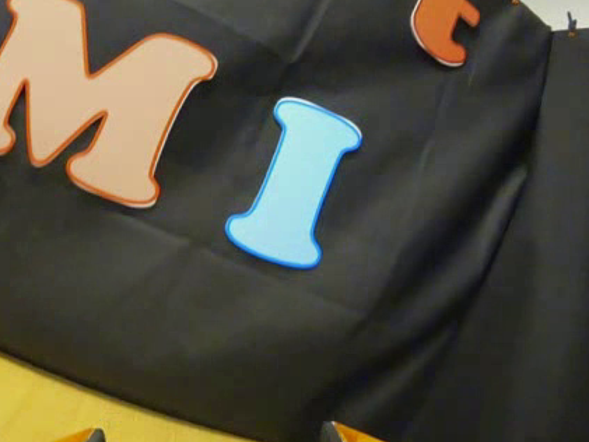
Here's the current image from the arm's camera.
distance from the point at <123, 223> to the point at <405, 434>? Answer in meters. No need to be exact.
about 0.77 meters
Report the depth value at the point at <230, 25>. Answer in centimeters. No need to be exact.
about 64 centimeters
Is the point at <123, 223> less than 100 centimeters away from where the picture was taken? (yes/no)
yes
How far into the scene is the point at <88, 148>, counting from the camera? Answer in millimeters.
about 589 millimeters
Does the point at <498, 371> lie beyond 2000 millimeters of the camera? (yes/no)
no
